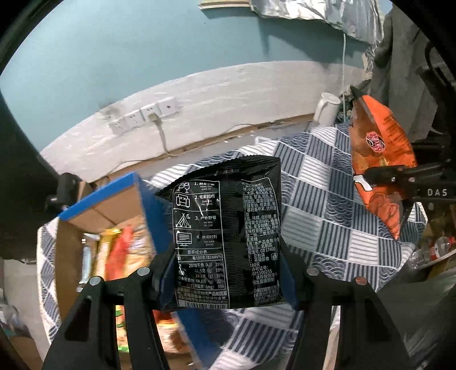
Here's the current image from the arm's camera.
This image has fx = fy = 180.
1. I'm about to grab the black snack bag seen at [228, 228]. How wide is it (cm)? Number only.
6.2
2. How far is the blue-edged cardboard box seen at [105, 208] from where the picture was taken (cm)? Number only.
28.3
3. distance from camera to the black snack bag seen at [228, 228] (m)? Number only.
0.098
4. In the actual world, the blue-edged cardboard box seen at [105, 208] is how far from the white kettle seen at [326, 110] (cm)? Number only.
103.3
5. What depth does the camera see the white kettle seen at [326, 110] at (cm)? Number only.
76.3
